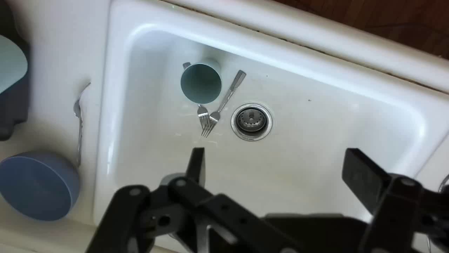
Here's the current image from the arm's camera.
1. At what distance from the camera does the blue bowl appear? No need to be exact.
about 62 cm
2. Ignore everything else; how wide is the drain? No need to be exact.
about 9 cm
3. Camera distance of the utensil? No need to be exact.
about 55 cm
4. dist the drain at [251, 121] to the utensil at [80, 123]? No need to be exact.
about 36 cm
